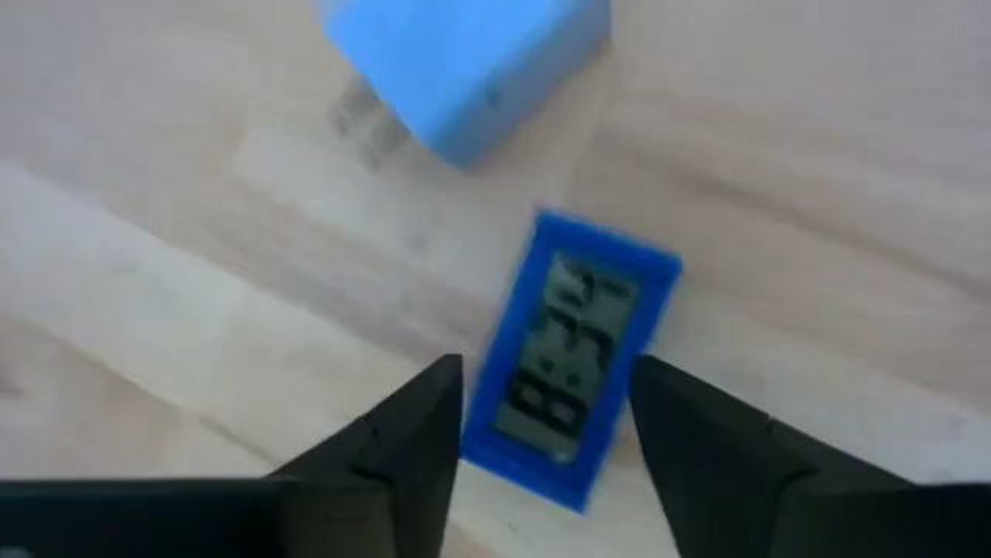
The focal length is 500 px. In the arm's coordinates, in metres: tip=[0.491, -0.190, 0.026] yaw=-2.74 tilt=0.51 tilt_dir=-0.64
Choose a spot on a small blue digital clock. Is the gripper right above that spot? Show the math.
Small blue digital clock: pixel (596, 279)
Going straight down, the gripper lands at: (548, 370)
Error right in the picture ≈ 0.011 m
Error up in the picture ≈ 0.019 m
Picture right, in the arm's axes = (cos(yaw), sin(yaw)) = (cos(-2.74), sin(-2.74)) = (-0.920, -0.391)
Picture up, in the arm's axes = (-sin(yaw), cos(yaw)) = (0.391, -0.920)
Move = error right × picture right + error up × picture up = 0.011 × (-0.920, -0.391) + 0.019 × (0.391, -0.920) = (-0.003, -0.022) m
Goal = tip + move = (0.491, -0.190) + (-0.003, -0.022) = (0.488, -0.212) m
Distance to move = √((-0.003)² + (-0.022)²) = 0.022 m
Lined up (within 0.02 m)? 0.022 ≥ 0.02, so no
